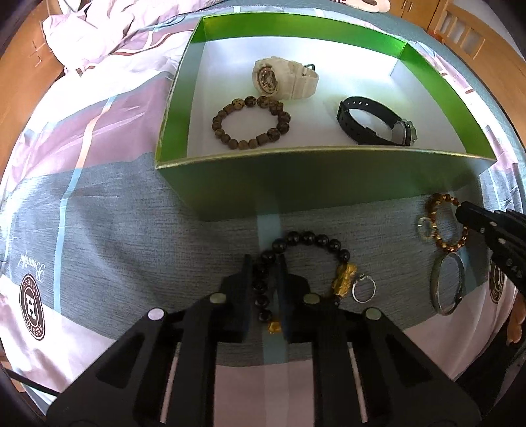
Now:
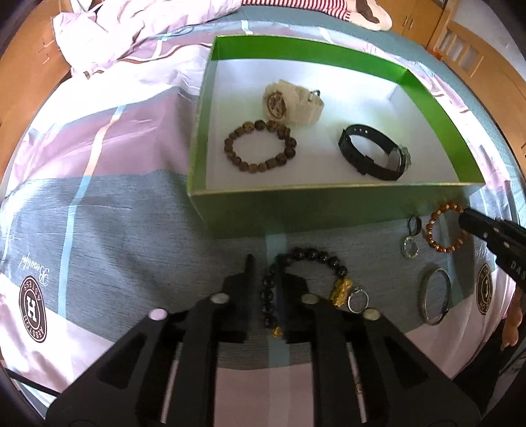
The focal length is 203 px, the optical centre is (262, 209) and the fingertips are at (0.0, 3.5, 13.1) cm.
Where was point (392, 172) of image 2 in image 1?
[397, 145]
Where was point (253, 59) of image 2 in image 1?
[243, 38]
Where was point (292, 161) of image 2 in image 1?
[285, 136]
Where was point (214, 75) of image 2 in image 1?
[200, 54]
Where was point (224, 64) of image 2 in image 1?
[212, 45]
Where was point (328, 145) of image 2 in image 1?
[326, 120]
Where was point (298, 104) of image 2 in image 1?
[290, 76]
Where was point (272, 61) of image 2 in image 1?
[263, 38]
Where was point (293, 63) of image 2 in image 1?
[285, 39]
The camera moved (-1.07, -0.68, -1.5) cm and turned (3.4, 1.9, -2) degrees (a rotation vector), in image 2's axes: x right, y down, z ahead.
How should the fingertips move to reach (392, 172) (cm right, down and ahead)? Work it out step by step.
Same point in image 1: (397, 145)
Lens distortion: too large to triangulate
Estimated depth ≈ 16.4 cm
Right of the camera ≈ 12.5 cm
Down from the camera ≈ -3.6 cm
Offset = (right, down, depth) - fingertips = (12.5, -3.6, 16.4) - (0.0, 3.5, 13.1) = (12.5, -7.1, 3.3) cm
Between the fingers? no
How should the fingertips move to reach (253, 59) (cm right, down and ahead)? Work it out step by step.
Same point in image 1: (243, 38)
Lens distortion: too large to triangulate
Estimated depth ≈ 19.4 cm
Right of the camera ≈ -1.1 cm
Down from the camera ≈ -17.9 cm
Offset = (right, down, depth) - fingertips = (-1.1, -17.9, 19.4) - (0.0, 3.5, 13.1) = (-1.1, -21.4, 6.3) cm
Between the fingers? no
